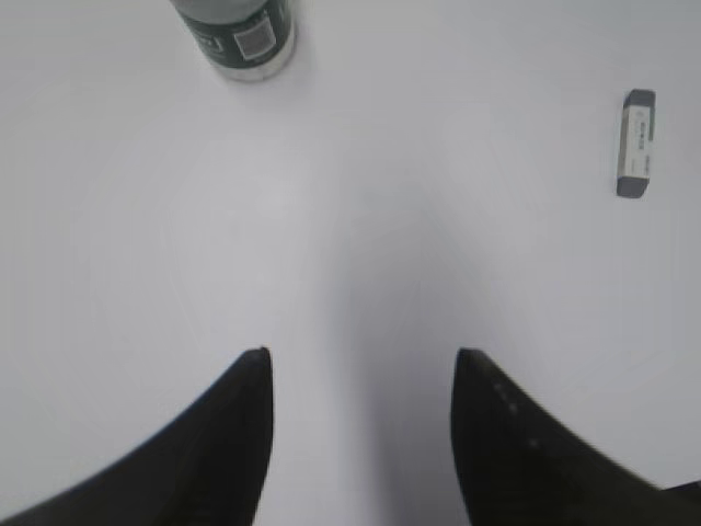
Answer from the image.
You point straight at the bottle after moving 60 mm to the left and 72 mm up.
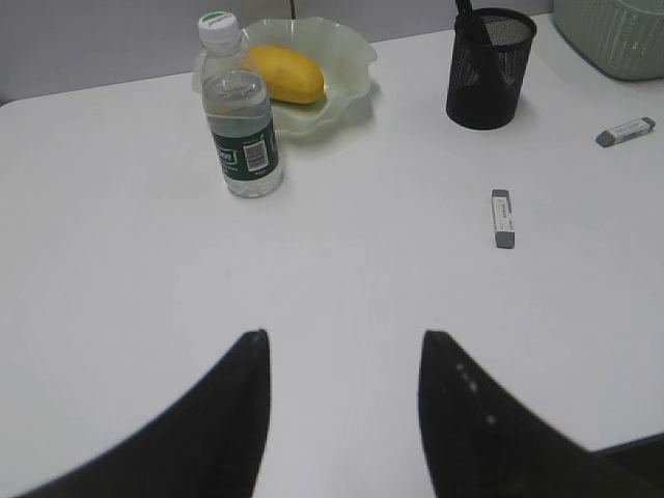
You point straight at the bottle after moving 84 mm to the left and 24 mm up.
